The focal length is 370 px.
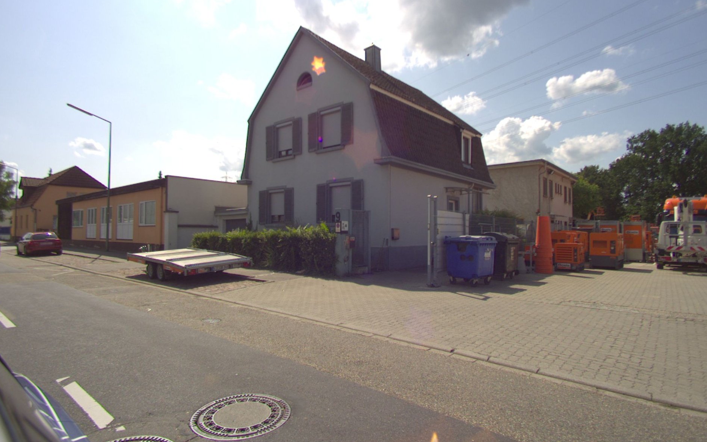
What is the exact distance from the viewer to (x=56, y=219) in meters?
39.6

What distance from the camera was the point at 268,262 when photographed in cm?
1326

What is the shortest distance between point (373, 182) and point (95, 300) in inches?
376

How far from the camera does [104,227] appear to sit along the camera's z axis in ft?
83.5

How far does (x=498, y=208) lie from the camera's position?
1149 inches

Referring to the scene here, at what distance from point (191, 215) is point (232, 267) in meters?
9.65

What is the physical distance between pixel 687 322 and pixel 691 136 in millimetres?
93744

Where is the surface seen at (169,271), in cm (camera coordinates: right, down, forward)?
(-547, 146, 1104)

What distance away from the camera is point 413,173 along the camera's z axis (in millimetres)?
14518

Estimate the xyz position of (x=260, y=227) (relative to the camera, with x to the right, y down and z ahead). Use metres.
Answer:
(-4.64, 0.32, 18.65)

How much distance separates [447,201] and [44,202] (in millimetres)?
42722

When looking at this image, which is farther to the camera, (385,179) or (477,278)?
(385,179)

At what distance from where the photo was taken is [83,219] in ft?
93.3

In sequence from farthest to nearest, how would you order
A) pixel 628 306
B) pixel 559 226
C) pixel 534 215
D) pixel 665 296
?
pixel 559 226 → pixel 534 215 → pixel 665 296 → pixel 628 306

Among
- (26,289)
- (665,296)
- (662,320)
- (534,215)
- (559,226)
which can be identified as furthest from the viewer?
(559,226)

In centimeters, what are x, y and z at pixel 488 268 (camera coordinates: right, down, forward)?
(360, 124, 1010)

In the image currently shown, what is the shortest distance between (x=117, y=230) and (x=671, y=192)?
93.2 metres

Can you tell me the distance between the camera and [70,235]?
100 ft

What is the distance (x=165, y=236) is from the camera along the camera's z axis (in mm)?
19091

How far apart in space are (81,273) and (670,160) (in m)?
99.2

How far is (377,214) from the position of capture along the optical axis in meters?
14.2

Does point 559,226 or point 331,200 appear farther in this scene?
point 559,226

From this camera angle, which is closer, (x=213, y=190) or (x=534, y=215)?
(x=213, y=190)
